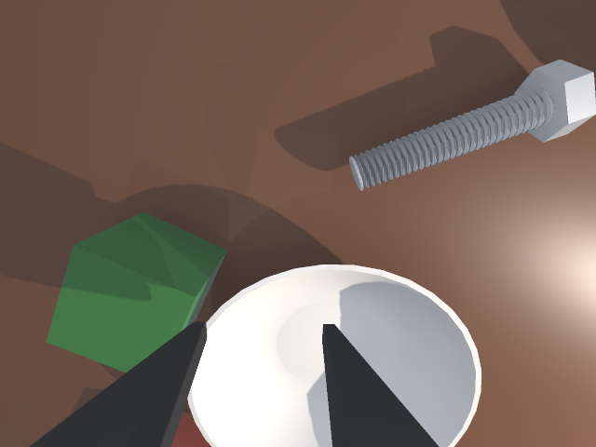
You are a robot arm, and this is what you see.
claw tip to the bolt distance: 160 millimetres
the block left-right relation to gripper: left
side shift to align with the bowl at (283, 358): right 4 millimetres
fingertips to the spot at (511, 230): 161 millimetres
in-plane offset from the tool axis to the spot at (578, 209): right 183 millimetres and up 35 millimetres
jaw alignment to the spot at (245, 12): left 12 millimetres and up 137 millimetres
